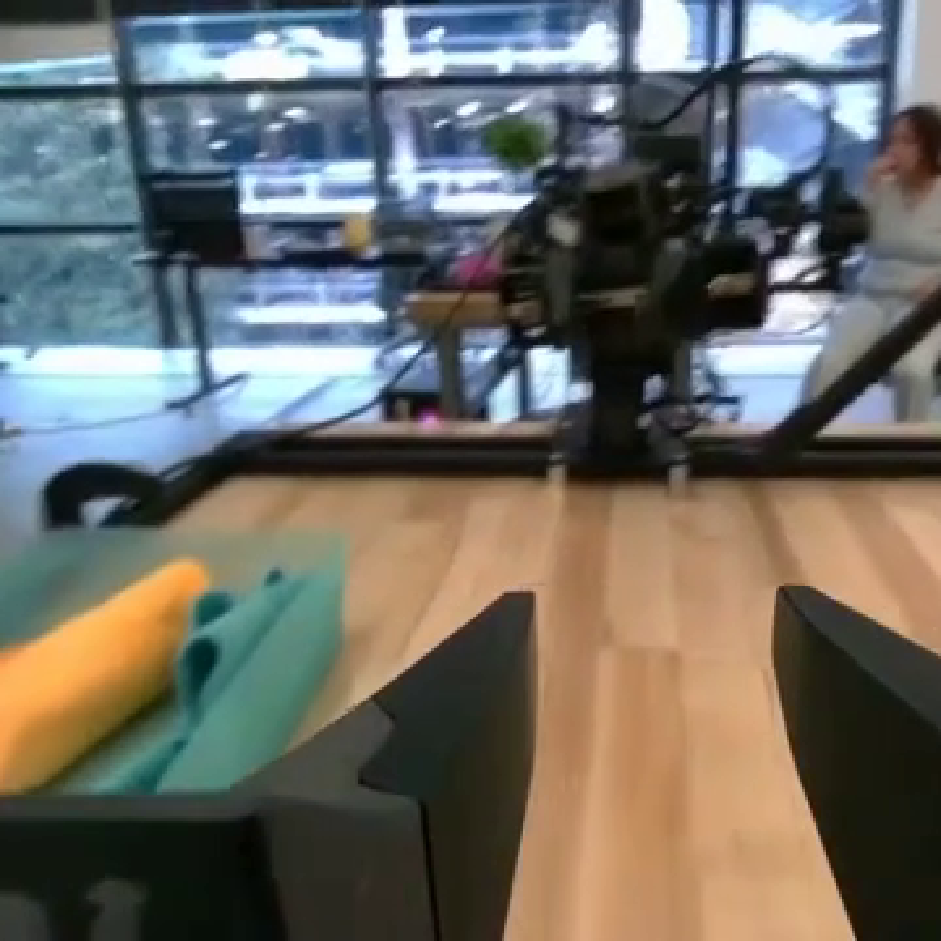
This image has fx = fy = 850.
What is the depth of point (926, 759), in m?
0.07
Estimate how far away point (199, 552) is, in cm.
48.1
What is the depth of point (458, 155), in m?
3.86
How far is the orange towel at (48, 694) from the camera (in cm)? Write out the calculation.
Actual size ≈ 5.9 cm
Opposite edges: (24, 644), (78, 757)
Size in pixels = √((78 - 24)² + (757 - 644)²) = 125 px
Depth = focal length × actual size / size in pixels = 850 × 5.9 / 125 = 40.1 cm
